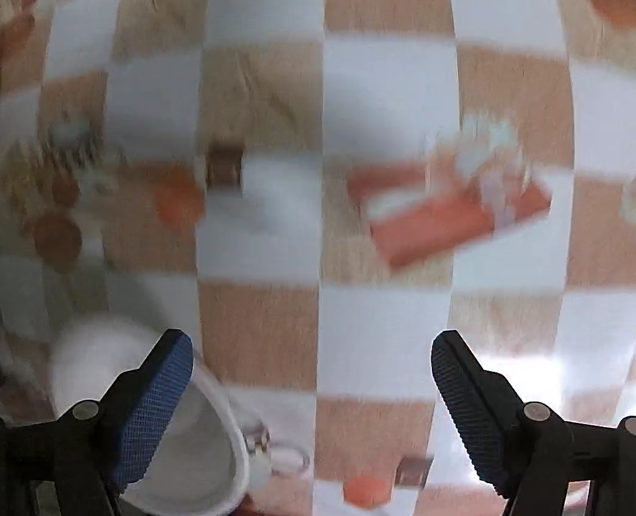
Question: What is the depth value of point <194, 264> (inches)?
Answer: approx. 8.8in

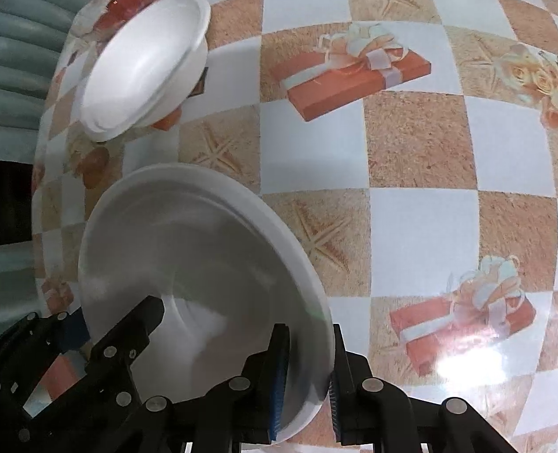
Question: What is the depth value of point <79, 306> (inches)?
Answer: approx. 9.8in

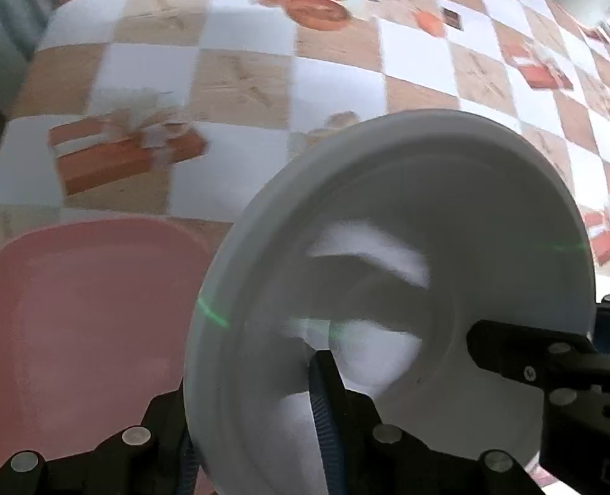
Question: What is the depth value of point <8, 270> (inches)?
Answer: approx. 6.7in

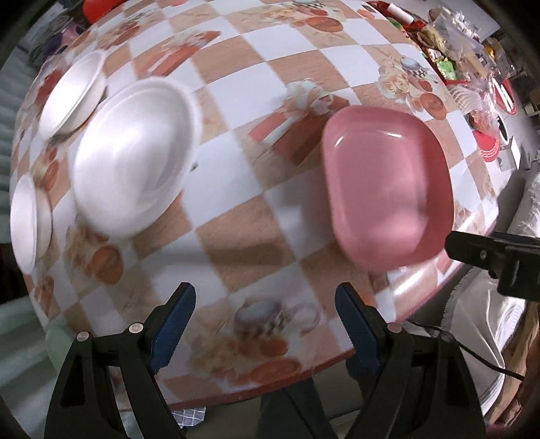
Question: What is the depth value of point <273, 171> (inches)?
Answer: approx. 6.7in

